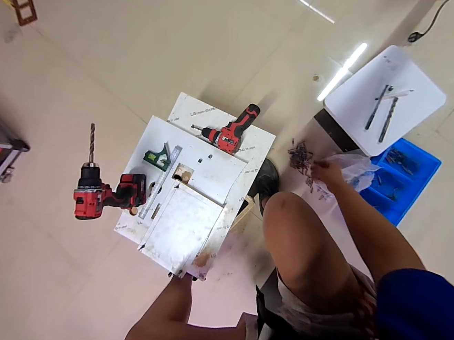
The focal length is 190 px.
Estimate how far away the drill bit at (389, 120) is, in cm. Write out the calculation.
Edges: (396, 97), (380, 143)
Actual span ≈ 16.5 cm
Apparent span = sqrt((396 - 380)^2 + (143 - 97)^2) = 49 px
Distance = focal length * actual span / apparent span = 190 * 16.5 / 49 = 64.0 cm
